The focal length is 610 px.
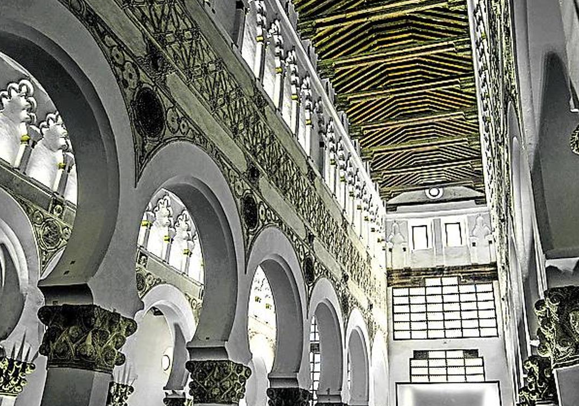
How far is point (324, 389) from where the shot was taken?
9.75 m

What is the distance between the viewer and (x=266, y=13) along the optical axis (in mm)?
8152

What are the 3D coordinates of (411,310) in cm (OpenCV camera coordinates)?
(311, 274, 1546)

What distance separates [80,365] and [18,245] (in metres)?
2.92

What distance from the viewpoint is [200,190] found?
558cm

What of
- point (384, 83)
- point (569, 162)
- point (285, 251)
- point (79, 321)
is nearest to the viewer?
point (569, 162)

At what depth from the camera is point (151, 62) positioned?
190 inches

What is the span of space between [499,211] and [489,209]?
20.7 feet

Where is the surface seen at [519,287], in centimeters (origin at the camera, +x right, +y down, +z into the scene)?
(228, 84, 602)

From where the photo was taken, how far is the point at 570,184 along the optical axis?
9.77 ft

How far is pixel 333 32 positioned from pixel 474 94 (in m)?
3.27

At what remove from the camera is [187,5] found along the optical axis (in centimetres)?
557

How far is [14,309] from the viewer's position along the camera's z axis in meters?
6.11

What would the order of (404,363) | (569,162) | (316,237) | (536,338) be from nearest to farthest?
(569,162) → (536,338) → (316,237) → (404,363)

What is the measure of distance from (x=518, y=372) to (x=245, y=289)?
4.03 m

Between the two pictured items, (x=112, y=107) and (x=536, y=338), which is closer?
(x=112, y=107)

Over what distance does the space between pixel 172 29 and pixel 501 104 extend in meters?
2.82

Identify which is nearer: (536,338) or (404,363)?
(536,338)

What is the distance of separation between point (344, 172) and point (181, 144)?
690 centimetres

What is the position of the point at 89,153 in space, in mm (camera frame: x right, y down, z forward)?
(-1369, -336, 4165)

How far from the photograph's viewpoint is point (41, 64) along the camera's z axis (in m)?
3.91

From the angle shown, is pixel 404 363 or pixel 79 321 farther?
pixel 404 363

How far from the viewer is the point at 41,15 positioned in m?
3.67
